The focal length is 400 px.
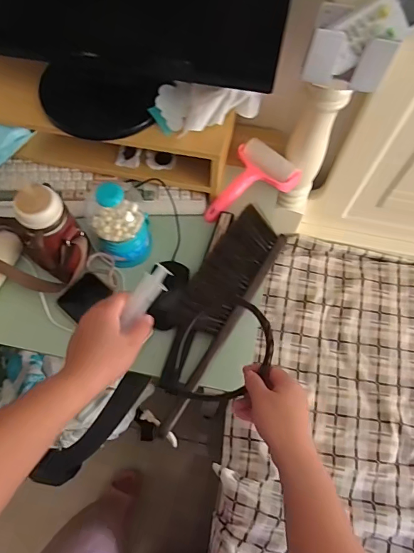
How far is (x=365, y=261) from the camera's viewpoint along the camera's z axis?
0.90 metres

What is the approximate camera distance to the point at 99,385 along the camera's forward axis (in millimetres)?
375

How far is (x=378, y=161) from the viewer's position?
70.5 cm

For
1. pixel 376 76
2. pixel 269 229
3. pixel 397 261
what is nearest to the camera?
pixel 376 76

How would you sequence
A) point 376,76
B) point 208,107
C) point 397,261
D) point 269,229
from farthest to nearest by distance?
point 397,261, point 269,229, point 208,107, point 376,76

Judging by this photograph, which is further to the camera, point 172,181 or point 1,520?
point 1,520

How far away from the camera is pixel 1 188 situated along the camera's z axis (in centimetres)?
68.3

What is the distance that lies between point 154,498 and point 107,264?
0.99 m

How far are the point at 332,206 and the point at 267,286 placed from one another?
210 mm

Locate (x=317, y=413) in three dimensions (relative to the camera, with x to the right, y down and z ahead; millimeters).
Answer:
(210, 260, 756)

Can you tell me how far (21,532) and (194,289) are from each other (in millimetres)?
921

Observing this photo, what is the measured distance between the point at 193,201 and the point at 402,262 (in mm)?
520

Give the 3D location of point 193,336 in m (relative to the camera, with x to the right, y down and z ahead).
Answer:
(-0.020, 0.091, 0.595)

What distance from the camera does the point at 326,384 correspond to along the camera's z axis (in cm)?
77.2

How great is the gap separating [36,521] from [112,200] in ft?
3.21

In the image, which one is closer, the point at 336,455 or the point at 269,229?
the point at 269,229

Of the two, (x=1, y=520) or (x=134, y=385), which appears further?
(x=1, y=520)

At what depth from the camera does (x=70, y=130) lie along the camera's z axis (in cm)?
60.7

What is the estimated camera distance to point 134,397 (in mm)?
688

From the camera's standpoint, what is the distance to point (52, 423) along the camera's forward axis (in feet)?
1.12

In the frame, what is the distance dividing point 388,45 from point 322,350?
0.53 metres

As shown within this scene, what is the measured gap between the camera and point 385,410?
2.480 feet

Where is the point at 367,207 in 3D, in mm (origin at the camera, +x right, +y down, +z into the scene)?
(326, -140, 825)
